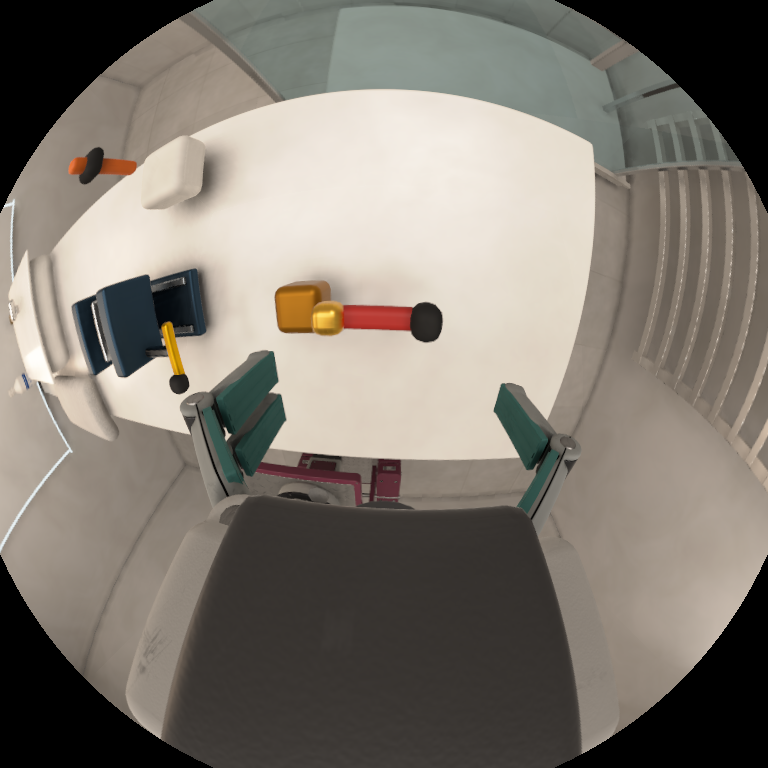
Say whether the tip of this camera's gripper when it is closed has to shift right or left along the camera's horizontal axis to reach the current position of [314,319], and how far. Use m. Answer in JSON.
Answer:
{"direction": "left", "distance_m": 0.057}

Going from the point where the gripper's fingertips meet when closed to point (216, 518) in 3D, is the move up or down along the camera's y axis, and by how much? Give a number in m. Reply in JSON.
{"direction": "down", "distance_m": 0.024}

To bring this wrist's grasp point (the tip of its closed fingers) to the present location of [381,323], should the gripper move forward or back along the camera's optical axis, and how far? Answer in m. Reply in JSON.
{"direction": "forward", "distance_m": 0.066}

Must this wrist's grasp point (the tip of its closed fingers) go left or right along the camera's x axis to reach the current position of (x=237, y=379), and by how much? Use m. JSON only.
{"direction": "left", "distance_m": 0.064}

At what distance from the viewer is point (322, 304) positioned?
19.0 cm

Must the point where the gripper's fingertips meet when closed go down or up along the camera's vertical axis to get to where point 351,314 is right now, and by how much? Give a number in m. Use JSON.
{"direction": "up", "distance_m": 0.060}

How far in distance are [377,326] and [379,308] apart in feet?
0.048

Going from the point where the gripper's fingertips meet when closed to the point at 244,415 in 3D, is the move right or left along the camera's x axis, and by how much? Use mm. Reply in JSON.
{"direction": "left", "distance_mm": 62}

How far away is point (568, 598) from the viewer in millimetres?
23

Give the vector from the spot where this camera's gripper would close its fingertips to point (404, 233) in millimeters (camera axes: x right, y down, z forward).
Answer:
(21, -179, 125)

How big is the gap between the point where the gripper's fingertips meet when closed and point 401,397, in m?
0.234

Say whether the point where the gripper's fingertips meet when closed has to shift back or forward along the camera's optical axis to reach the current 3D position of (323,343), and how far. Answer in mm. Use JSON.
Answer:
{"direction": "forward", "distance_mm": 196}

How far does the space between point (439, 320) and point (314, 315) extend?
0.097 meters

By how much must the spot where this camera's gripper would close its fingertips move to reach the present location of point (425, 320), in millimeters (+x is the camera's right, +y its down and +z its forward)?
(28, -52, 50)

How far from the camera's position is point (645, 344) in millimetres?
738

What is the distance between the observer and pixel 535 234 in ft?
0.793

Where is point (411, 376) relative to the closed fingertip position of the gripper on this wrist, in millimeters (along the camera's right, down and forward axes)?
(35, -15, 215)

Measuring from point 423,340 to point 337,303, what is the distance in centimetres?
7.5

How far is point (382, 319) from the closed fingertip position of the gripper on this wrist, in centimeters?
8.6

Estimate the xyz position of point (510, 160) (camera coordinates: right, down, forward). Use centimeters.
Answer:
(15.5, -27.4, 19.6)
